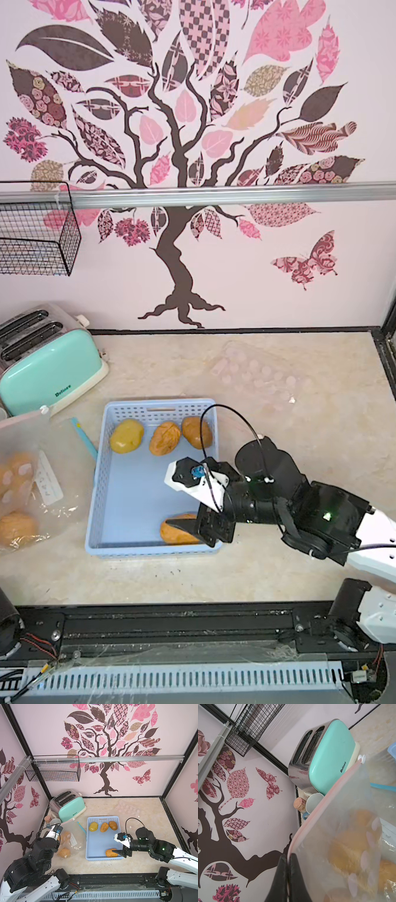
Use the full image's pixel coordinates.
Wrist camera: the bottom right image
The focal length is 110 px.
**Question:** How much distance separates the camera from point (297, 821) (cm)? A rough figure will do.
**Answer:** About 63 cm.

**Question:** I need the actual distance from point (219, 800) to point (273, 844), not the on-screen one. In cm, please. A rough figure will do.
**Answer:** About 25 cm.

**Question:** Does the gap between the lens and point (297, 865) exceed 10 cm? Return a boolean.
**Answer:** False

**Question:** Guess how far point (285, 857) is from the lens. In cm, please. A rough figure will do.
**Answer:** About 9 cm.

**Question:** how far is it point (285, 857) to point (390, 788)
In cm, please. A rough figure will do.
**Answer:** About 40 cm.

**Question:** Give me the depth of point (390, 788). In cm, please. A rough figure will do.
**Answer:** About 36 cm.

